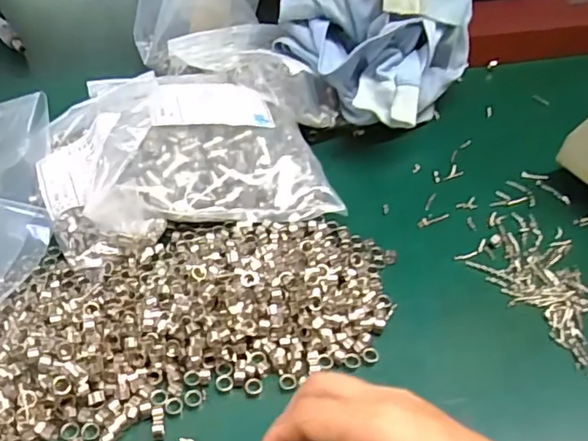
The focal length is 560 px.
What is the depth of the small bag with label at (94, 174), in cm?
40.8
